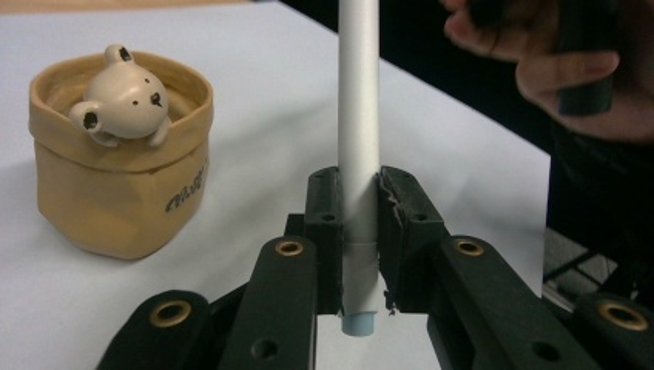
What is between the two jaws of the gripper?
A white pen-like stick.
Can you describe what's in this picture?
A black gripper holds a white pen-like stick with a pale blue tip above a white surface, near a tan sack-shaped pot with a small bear figure on its rim, while a hand shows at the upper right.
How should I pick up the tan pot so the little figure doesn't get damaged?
Hold it gently by its sides.
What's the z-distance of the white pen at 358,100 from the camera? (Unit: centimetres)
About 8.8 cm
